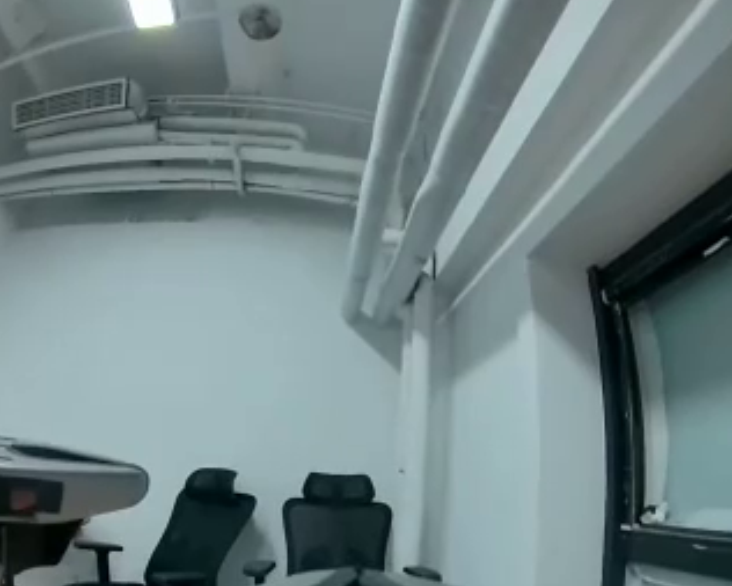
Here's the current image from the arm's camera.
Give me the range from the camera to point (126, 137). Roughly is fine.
~1.95 meters
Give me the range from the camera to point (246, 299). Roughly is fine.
~2.13 meters
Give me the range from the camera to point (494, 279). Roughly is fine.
~1.39 meters
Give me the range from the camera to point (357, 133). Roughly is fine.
~2.50 meters
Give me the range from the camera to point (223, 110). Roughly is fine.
~2.21 meters
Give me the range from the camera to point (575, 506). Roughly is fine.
~0.77 meters
